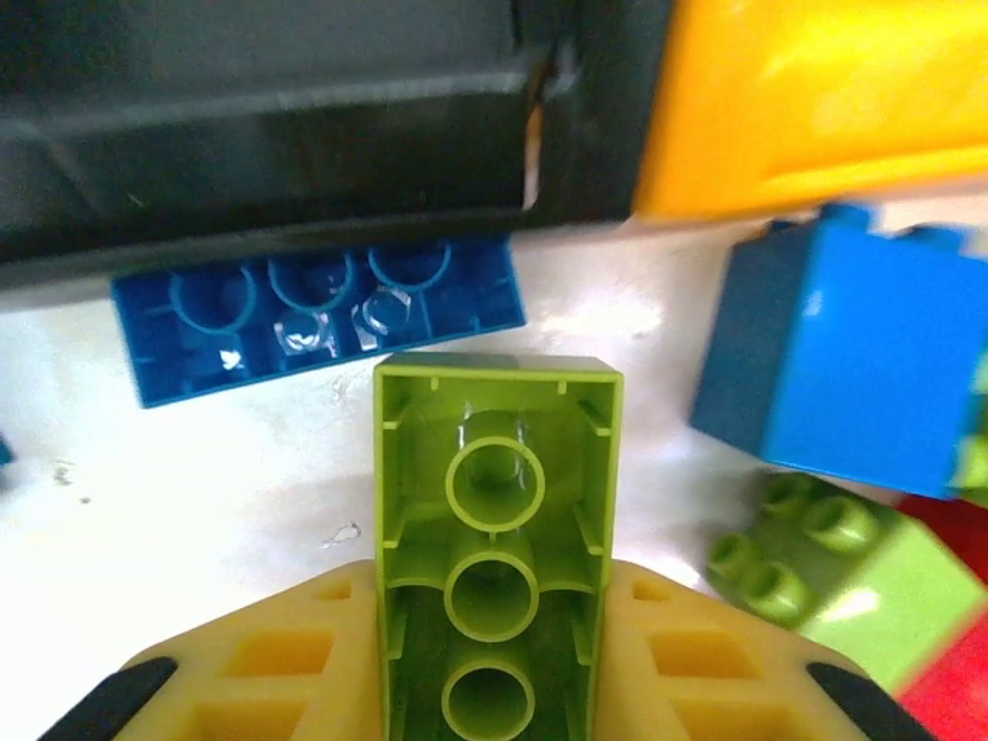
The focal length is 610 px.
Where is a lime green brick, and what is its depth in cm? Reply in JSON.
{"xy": [496, 477], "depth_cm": 8.8}
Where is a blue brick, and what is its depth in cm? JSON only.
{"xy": [317, 318], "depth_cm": 10.4}
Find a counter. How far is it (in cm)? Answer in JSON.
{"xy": [199, 494], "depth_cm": 12.2}
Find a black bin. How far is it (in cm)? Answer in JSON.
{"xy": [277, 124], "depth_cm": 7.6}
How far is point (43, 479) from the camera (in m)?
0.120
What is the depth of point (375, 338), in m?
0.107
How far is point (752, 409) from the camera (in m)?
0.099
